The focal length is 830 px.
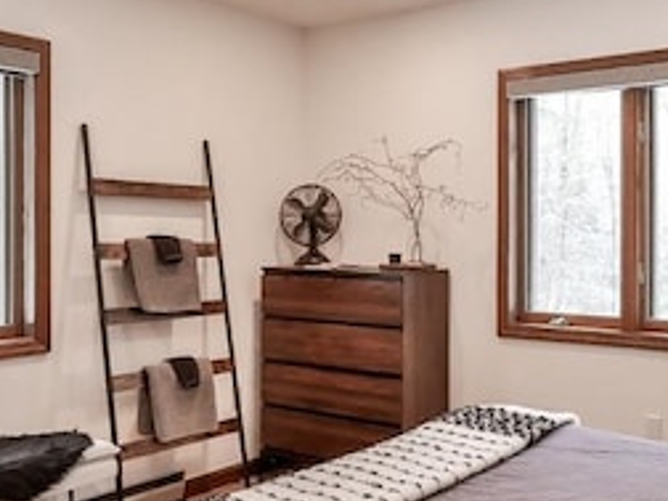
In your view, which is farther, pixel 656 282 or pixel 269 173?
pixel 269 173

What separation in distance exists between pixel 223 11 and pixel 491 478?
9.56 feet

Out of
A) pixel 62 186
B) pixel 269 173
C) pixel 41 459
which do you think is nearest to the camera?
pixel 41 459

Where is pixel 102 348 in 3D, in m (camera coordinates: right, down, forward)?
(-0.99, 0.43, 3.82)

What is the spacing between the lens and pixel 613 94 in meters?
3.66

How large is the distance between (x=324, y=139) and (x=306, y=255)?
672mm

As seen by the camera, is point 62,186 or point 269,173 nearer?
point 62,186

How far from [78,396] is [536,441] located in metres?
2.04

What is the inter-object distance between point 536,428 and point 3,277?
2.28 metres

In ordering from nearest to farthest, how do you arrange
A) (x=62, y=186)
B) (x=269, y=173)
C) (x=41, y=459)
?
1. (x=41, y=459)
2. (x=62, y=186)
3. (x=269, y=173)

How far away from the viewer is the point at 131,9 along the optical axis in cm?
395

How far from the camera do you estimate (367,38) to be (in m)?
4.51

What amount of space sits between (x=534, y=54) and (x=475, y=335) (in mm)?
1387

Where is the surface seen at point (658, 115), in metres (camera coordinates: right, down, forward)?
(1.45, -0.60, 3.54)

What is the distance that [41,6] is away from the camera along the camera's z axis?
363cm

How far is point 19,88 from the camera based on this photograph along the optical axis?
3651mm

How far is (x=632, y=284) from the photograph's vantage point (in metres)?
3.57

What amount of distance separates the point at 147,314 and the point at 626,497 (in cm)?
231

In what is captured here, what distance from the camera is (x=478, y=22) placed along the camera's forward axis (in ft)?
13.3

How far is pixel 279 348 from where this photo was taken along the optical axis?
14.3ft

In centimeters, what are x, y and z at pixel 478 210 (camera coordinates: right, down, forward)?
(72, -20, 404)

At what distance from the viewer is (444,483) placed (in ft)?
7.47
